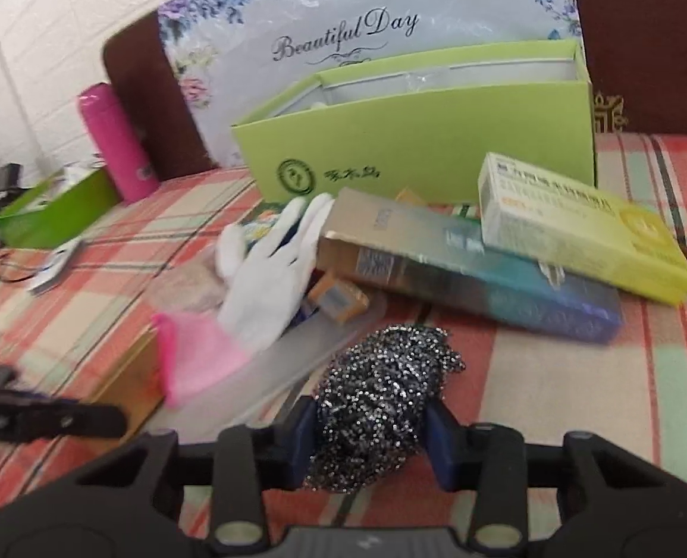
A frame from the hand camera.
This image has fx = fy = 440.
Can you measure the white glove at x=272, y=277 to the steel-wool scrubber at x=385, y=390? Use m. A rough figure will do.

0.15

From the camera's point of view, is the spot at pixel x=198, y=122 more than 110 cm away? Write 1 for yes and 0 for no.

0

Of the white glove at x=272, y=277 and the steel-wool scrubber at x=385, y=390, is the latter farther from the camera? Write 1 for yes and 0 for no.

0

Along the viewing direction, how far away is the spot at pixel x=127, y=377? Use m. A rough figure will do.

0.22

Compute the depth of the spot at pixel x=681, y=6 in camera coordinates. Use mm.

251

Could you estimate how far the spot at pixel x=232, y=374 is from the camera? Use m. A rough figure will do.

0.23

